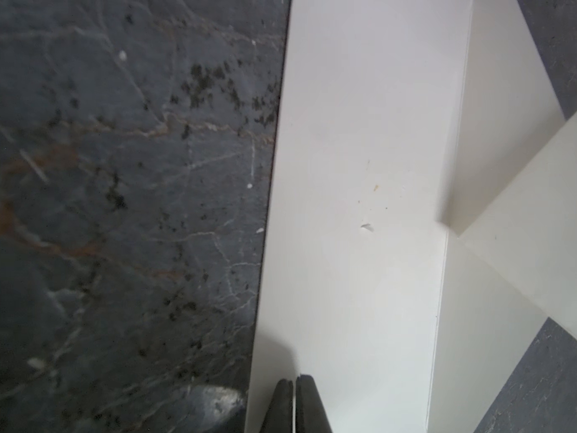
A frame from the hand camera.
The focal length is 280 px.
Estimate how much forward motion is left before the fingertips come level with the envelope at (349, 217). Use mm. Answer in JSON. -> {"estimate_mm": 36}
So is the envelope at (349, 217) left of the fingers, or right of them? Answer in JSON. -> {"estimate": "right"}
